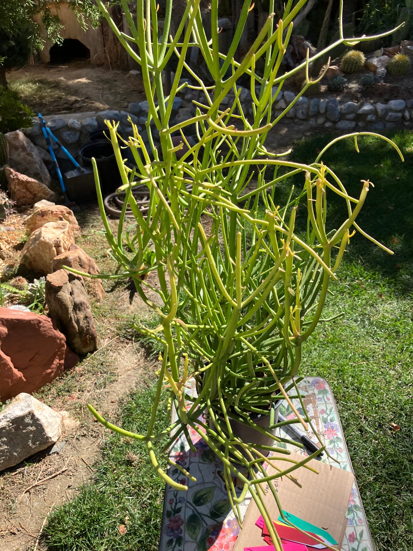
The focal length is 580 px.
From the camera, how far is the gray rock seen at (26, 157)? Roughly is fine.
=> 4.3m
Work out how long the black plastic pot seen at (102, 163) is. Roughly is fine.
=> 0.4m
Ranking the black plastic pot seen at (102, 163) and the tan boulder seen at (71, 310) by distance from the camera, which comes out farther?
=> the black plastic pot
